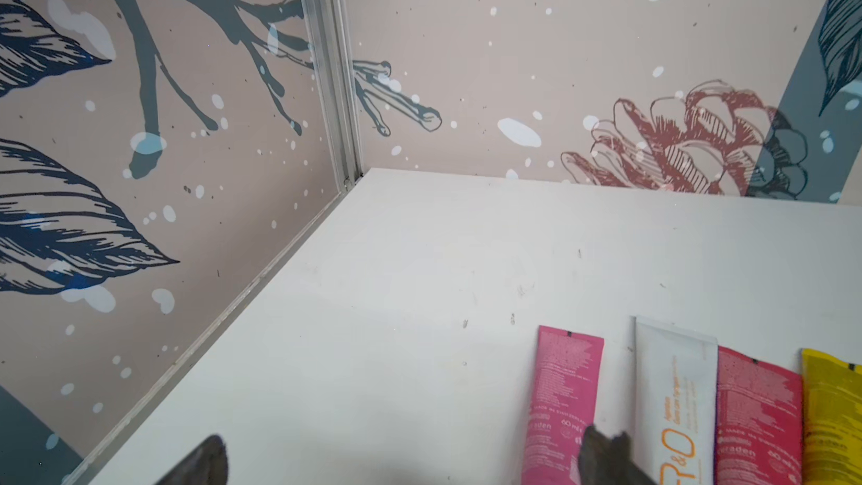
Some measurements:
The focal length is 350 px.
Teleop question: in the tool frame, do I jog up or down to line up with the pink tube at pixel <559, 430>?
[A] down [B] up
[A] down
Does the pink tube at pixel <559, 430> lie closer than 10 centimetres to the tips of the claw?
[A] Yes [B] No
[B] No
